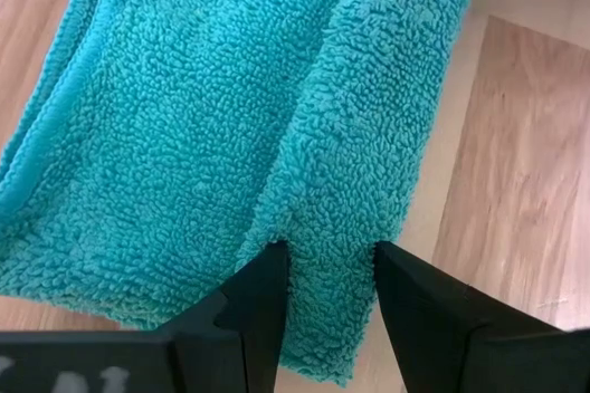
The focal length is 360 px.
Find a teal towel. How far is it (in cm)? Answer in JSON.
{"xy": [327, 253], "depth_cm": 10.4}
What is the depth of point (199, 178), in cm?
11.1
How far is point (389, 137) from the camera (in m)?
0.11
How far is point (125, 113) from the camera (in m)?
0.11
